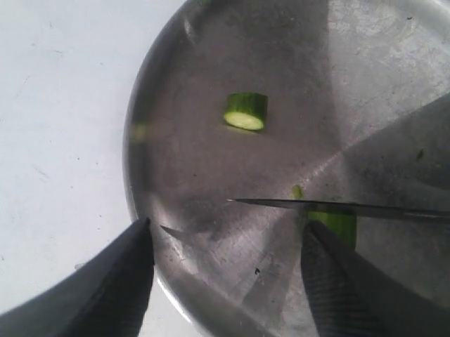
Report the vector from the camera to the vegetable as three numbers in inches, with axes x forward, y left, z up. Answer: 6.7, -2.3, -1.4
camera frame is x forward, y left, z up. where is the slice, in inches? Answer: 6.7, -0.4, 0.8
